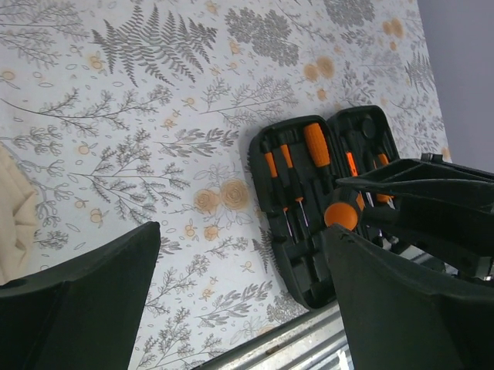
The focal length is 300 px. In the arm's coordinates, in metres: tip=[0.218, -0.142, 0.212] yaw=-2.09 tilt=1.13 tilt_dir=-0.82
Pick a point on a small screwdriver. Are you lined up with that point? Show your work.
Small screwdriver: at (294, 179)
Where the gripper would land if lowered straight down: (143, 233)
Gap right in the picture ≈ 0.185 m
Gap up in the picture ≈ 0.073 m
Picture right, in the arm's axes = (cos(yaw), sin(yaw)) = (cos(-2.09), sin(-2.09)) = (-0.496, -0.868)
Picture up, in the arm's axes = (-sin(yaw), cos(yaw)) = (0.868, -0.496)
Move = gap right · picture right + gap up · picture up = 0.185 · (-0.496, -0.868) + 0.073 · (0.868, -0.496) = (-0.028, -0.197) m
Goal = tip + move = (0.218, -0.142) + (-0.028, -0.197) = (0.190, -0.339) m
Length of the move = √((-0.028)² + (-0.197)²) = 0.199 m
Lined up (within 0.02 m)? 0.199 ≥ 0.02, so no
